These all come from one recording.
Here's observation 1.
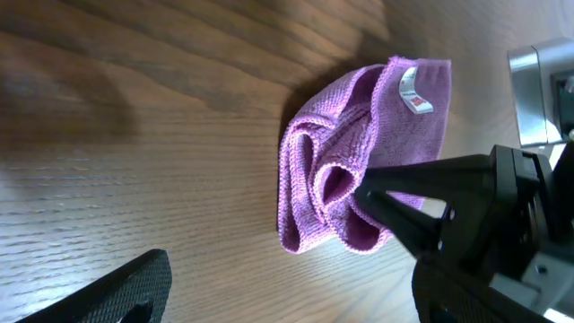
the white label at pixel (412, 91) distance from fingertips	168 mm
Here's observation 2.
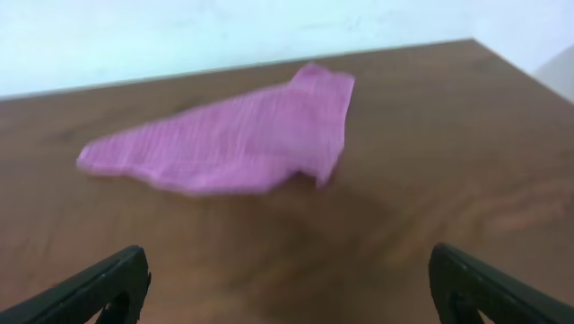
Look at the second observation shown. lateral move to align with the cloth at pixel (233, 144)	left 59 mm
